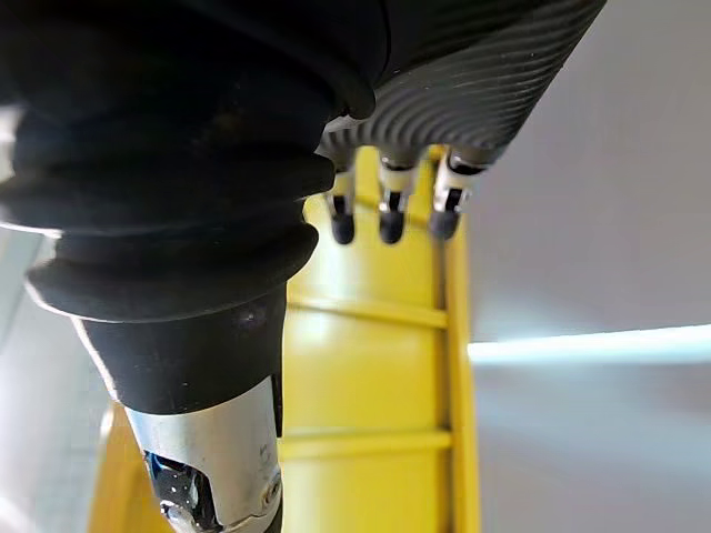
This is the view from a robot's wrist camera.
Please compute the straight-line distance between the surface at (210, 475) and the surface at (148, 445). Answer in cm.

roughly 1.7 cm

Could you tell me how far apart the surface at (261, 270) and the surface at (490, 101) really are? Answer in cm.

roughly 7.1 cm

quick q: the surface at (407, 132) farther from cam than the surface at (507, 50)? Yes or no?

yes

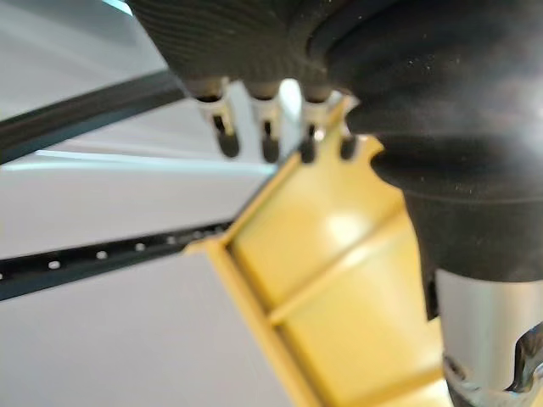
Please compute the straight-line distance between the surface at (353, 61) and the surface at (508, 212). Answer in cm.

roughly 4.7 cm

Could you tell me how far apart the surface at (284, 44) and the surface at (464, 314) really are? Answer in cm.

roughly 10.5 cm

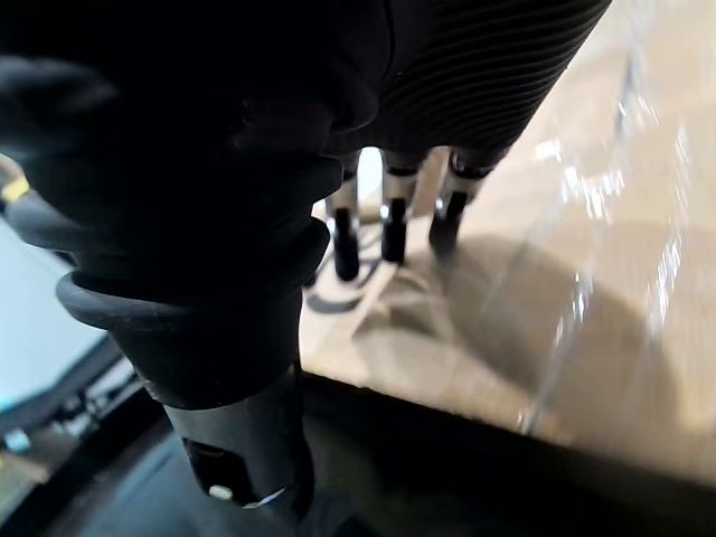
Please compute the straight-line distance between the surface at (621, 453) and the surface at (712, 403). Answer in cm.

roughly 4.3 cm

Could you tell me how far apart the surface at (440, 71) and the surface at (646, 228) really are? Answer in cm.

roughly 10.3 cm

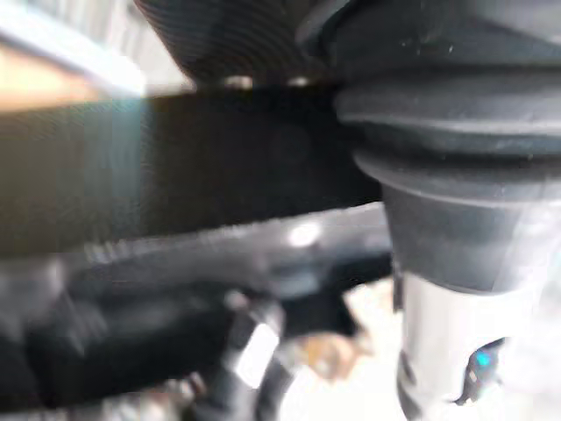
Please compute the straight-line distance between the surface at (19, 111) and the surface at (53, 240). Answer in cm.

roughly 4.8 cm

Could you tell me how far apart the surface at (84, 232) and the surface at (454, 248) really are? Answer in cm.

roughly 11.4 cm

